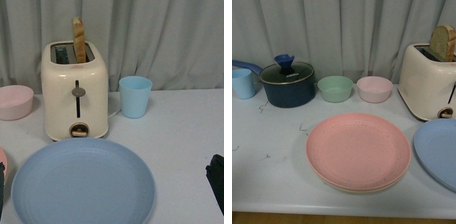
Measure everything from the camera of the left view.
- fingertips to the blue plate at pixel (x=83, y=189) under 0.1 m? Answer yes or no.
= no
